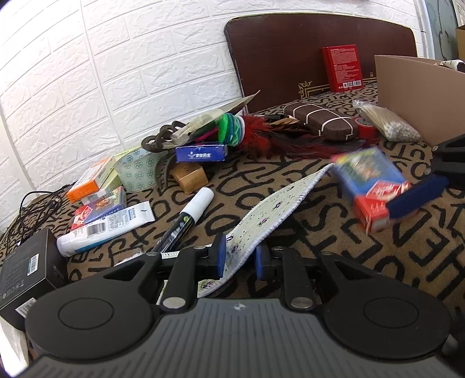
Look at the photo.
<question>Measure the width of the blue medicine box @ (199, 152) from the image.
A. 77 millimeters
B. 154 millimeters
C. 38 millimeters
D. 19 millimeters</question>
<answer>D. 19 millimeters</answer>
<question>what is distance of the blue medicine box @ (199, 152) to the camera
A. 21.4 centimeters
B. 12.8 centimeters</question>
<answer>A. 21.4 centimeters</answer>
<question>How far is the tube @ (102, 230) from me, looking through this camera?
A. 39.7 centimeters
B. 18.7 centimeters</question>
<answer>B. 18.7 centimeters</answer>
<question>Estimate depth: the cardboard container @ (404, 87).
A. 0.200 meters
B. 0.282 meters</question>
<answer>A. 0.200 meters</answer>
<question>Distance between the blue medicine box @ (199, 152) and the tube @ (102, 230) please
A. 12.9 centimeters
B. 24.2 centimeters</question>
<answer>A. 12.9 centimeters</answer>
